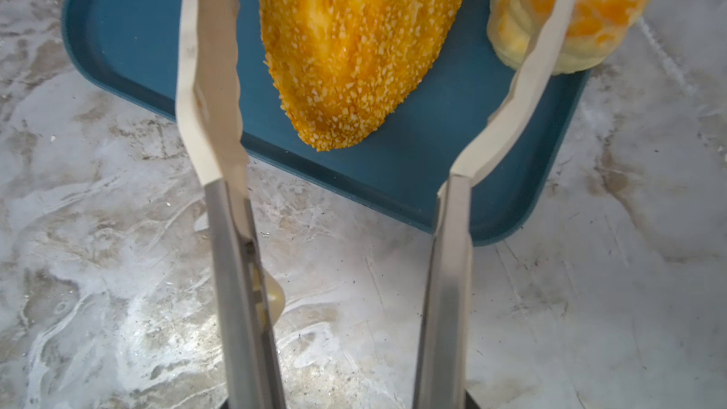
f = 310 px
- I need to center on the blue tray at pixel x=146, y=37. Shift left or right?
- left
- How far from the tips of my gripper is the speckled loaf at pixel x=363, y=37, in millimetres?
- approximately 118 millimeters
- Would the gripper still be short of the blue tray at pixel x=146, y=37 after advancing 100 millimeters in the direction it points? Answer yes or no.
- yes
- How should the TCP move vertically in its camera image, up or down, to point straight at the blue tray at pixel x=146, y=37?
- up
